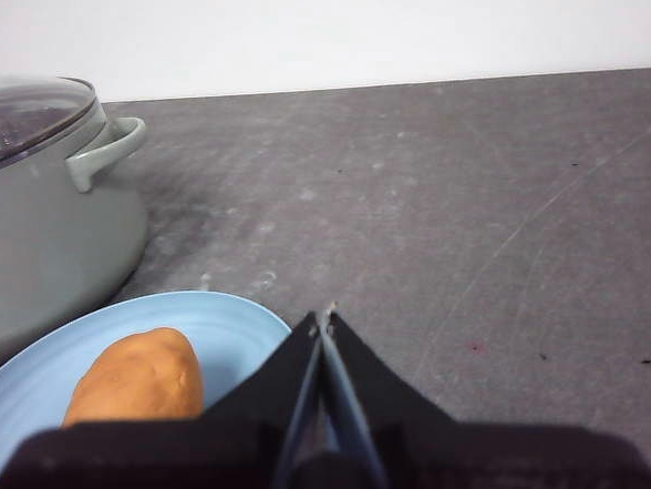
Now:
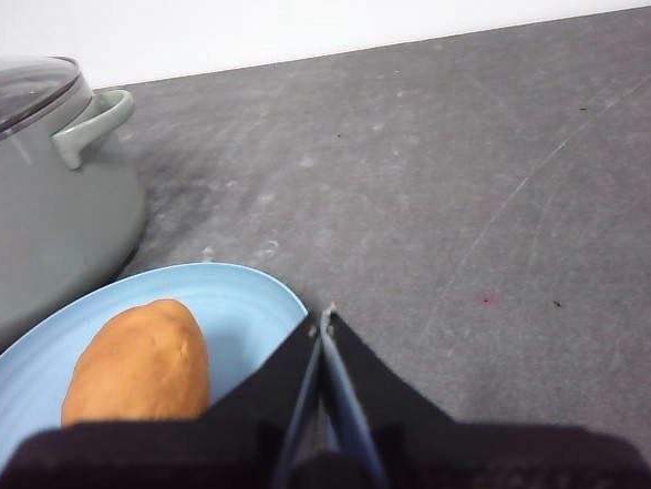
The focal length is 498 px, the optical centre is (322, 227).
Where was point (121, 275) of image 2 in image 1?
[119, 296]
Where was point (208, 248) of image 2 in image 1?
[206, 275]
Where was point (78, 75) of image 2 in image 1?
[93, 100]
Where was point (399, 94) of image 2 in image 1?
[399, 135]
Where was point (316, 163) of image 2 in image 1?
[316, 197]
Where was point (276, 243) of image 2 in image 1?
[273, 274]
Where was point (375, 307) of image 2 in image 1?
hidden
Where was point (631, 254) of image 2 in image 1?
[615, 312]
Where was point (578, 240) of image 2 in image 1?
[565, 294]
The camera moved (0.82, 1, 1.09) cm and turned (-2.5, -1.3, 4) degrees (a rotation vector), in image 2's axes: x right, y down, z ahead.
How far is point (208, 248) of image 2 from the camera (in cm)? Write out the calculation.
In image 1: (206, 275)
Lens distortion: small
Corrected for the turn = (206, 275) rotated by (2.5, 1.3, -4) degrees = (221, 260)
Parallax in x = 221 − 208 = 13 px
Pixels from centre = 221 − 322 = -101 px
Depth = (focal length × move right − pixels from centre × move ahead) / parallax = (498 × 0.82 − (-101) × 1.09) / 13 = (408.36 − (-110.09)) / 13 = 518.45 / 13 = 39.9 cm
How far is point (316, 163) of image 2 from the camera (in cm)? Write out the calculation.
In image 1: (316, 197)
Lens distortion: small
Corrected for the turn = (316, 197) rotated by (2.5, 1.3, -4) degrees = (324, 175)
Parallax in y = 175 − 163 = 12 px
Pixels from centre = 175 − 227 = -52 px
Depth = (focal length × move down − pixels from centre × move ahead) / parallax = (498 × 1 − (-52) × 1.09) / 12 = (498 − (-56.68)) / 12 = 554.68 / 12 = 46.2 cm
